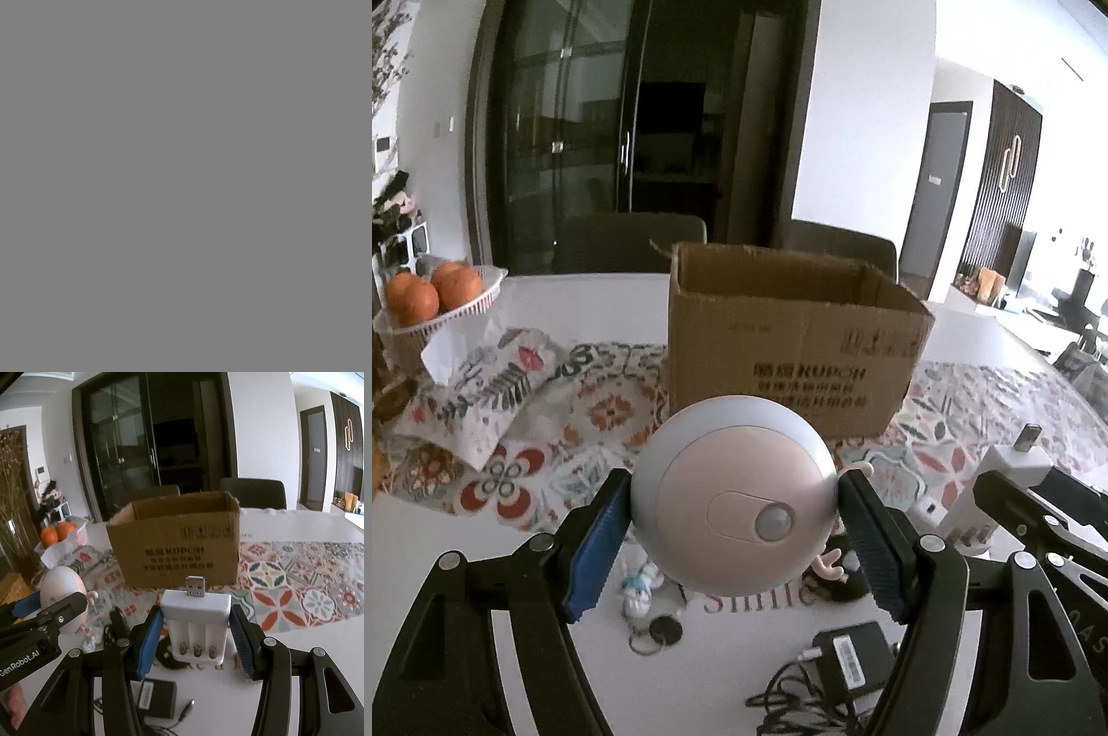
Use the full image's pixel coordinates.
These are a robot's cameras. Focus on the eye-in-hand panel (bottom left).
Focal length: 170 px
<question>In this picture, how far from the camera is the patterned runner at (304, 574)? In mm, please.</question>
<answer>313 mm</answer>
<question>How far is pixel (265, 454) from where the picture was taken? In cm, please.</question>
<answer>117.8 cm</answer>
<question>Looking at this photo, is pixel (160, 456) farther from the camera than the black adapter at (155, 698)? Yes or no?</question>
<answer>Yes</answer>
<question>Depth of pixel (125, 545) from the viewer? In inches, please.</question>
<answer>11.7 in</answer>
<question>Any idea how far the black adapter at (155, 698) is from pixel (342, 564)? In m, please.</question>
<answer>0.508 m</answer>
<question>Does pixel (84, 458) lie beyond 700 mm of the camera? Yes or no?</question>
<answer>Yes</answer>
